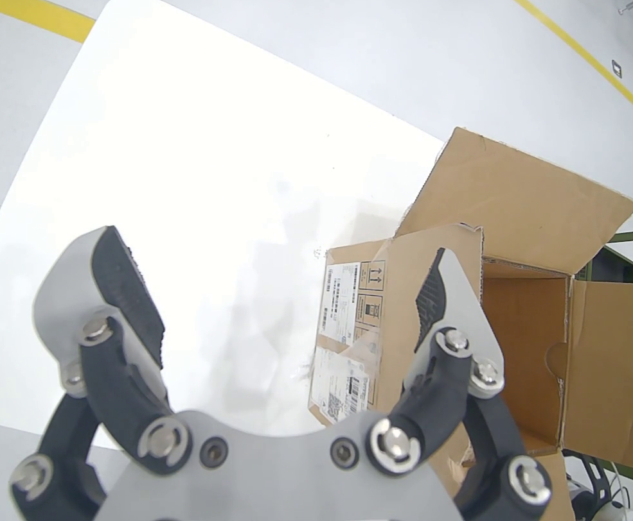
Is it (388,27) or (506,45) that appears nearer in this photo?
(388,27)

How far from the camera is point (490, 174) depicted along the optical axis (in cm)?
31.5

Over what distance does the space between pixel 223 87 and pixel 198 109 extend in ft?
0.174

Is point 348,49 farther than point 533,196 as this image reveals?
Yes

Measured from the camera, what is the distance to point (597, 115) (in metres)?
2.085

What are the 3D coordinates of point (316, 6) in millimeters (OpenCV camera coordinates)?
(8, -1072, 1193)

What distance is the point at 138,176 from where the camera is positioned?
37.0 cm

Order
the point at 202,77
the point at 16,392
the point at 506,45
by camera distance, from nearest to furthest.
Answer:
the point at 16,392, the point at 202,77, the point at 506,45

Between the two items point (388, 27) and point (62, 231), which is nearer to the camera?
point (62, 231)

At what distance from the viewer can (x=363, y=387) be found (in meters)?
0.329

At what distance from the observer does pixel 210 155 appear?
410 mm

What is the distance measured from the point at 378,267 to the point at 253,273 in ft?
0.587

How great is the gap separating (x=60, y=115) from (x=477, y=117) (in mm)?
1757

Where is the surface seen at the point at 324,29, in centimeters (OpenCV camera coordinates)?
(3.9, -96.9, 120.5)

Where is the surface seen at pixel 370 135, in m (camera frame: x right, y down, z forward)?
(0.093, -0.216, 0.524)

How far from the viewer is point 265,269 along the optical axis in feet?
1.431

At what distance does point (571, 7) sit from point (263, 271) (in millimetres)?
3173

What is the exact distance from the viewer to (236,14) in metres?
1.049

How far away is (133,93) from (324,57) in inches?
42.09

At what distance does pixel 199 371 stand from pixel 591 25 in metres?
3.486

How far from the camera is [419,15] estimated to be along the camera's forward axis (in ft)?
4.711

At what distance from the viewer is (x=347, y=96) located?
508 millimetres

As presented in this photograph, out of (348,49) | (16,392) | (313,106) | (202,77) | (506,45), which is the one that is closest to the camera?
(16,392)
